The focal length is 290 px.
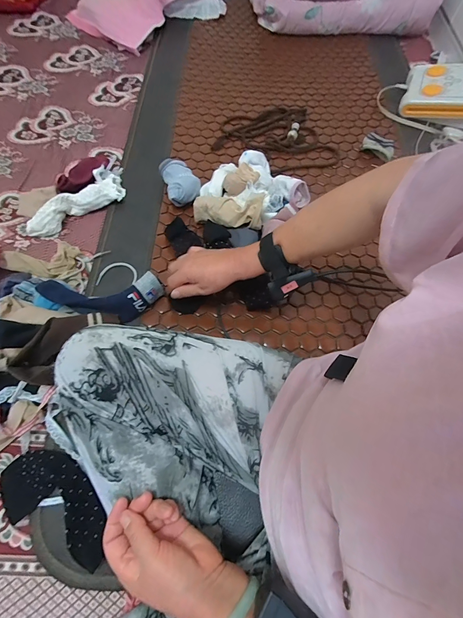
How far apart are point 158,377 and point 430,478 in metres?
0.292

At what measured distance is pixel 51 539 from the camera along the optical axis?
1.272 feet

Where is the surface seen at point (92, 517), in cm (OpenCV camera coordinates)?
(-18.7, 27.9, 39.5)

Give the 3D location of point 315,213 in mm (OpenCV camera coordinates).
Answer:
(104, -118, 365)

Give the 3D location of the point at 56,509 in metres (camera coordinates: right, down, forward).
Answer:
(-0.236, 0.270, 0.397)

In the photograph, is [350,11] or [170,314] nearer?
[170,314]

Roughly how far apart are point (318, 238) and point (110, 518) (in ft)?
1.348

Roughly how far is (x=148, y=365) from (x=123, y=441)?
9.3cm

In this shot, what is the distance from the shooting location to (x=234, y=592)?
0.286 metres

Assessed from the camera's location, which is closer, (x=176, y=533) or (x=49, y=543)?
(x=176, y=533)

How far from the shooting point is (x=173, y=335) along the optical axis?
15.95 inches

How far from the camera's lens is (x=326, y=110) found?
80.7 centimetres

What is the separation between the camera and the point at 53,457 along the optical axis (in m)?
0.400

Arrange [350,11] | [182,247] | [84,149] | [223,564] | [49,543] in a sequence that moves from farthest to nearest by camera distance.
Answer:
[350,11], [84,149], [182,247], [49,543], [223,564]

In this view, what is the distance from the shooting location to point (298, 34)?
96.2 centimetres

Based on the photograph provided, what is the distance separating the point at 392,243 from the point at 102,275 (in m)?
0.482

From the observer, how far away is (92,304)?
488 millimetres

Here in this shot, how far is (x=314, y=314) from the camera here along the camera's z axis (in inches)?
21.70

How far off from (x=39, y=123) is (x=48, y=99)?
94mm

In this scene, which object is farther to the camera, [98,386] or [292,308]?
[292,308]

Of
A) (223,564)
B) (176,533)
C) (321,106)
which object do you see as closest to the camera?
(223,564)

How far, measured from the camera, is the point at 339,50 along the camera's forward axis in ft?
3.051

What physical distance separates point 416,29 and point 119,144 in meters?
1.042
